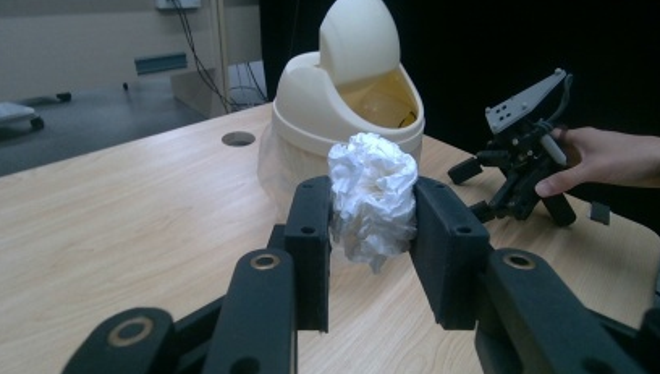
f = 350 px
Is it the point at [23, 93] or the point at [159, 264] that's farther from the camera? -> the point at [23, 93]
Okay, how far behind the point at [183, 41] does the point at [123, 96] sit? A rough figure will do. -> 0.63 m
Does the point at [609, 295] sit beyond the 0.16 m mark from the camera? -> yes
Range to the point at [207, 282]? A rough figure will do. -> 0.31 m
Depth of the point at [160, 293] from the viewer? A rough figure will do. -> 0.30 m
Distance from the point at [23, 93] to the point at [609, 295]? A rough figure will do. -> 1.72 m
